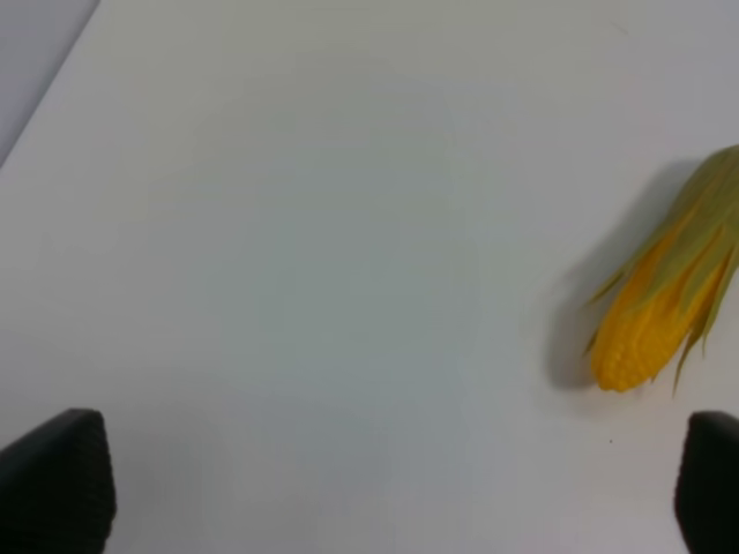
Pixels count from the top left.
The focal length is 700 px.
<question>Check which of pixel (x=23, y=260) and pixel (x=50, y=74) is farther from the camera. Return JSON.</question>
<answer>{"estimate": "pixel (x=50, y=74)"}</answer>
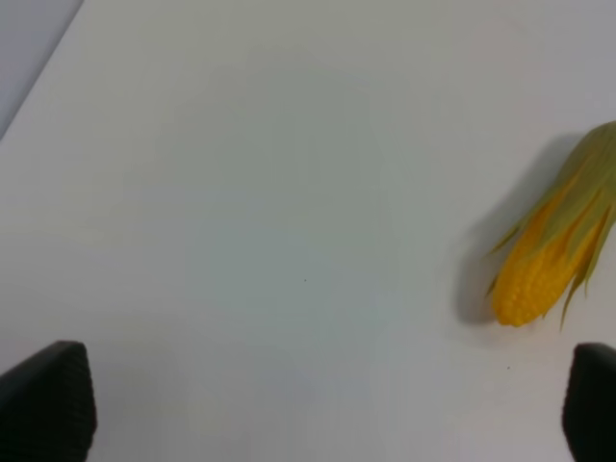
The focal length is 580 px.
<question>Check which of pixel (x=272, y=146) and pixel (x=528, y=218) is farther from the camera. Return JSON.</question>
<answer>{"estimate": "pixel (x=272, y=146)"}</answer>
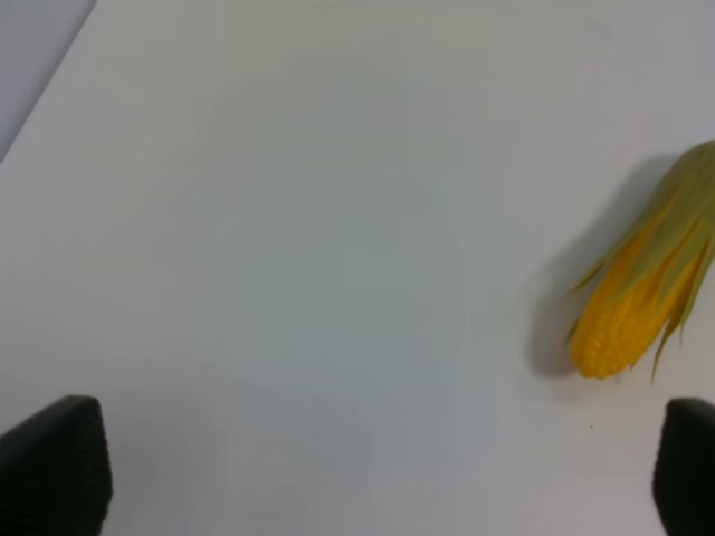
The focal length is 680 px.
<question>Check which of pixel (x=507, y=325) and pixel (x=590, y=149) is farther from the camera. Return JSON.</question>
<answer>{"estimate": "pixel (x=590, y=149)"}</answer>
